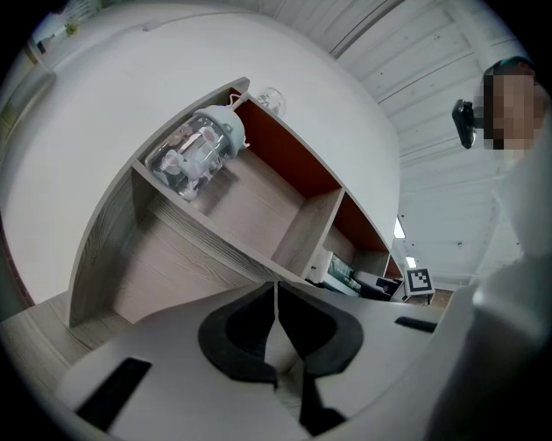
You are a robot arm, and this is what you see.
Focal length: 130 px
Q1. what is distance of the spot at [306, 212] to the camera
A1. about 33.4 cm

Q2. Depth to the spot at [193, 248], please.
A2. about 25.1 cm

Q3. what is distance of the spot at [228, 279] to the camera
A3. about 27.8 cm

Q4. Can you measure the spot at [306, 212] to the spot at [368, 295]?
A4. about 24.9 cm

Q5. What distance separates the spot at [201, 195] from the camera?
A5. about 27.4 cm

Q6. Which of the two, the spot at [368, 295] or the spot at [183, 197], is further from the camera?
A6. the spot at [368, 295]

Q7. From the spot at [183, 197], how far is the spot at [228, 279]?
A7. about 20.5 cm

